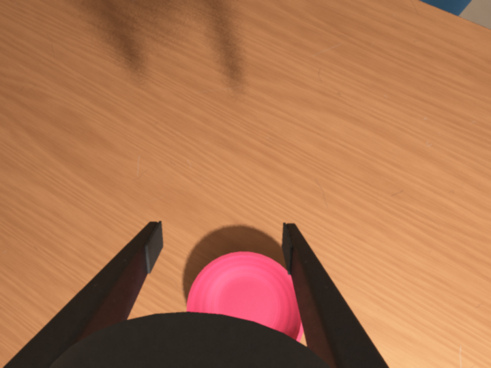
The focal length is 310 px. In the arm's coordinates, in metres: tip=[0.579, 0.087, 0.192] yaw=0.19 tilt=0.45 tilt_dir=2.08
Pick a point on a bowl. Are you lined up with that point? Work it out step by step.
Bowl: pixel (248, 292)
Where the gripper would land: (248, 227)
Offset right in the picture ≈ 0.001 m
Offset up in the picture ≈ -0.056 m
Picture right, in the arm's axes = (cos(yaw), sin(yaw)) = (cos(0.19), sin(0.19)) = (0.982, 0.189)
Picture up, in the arm's axes = (-sin(yaw), cos(yaw)) = (-0.189, 0.982)
Move = offset right · picture right + offset up · picture up = 0.001 · (0.982, 0.189) + (-0.056) · (-0.189, 0.982) = (0.012, -0.055) m
Target = tip + move = (0.579, 0.087) + (0.012, -0.055) = (0.591, 0.032) m
Distance to move = √(0.012² + (-0.055)²) = 0.056 m
Lined up (within 0.02 m)? 0.056 ≥ 0.02, so no
